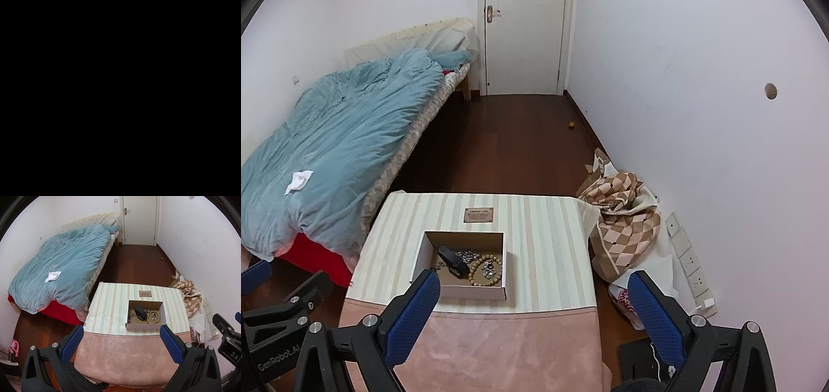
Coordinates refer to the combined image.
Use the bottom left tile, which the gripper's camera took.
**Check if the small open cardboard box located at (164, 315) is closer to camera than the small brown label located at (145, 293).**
yep

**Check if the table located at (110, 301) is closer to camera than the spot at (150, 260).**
yep

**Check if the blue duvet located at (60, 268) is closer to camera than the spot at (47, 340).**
yep

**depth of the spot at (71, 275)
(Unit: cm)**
47.7cm

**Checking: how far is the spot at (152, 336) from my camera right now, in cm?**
39.3cm

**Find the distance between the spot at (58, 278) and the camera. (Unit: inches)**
17.3in

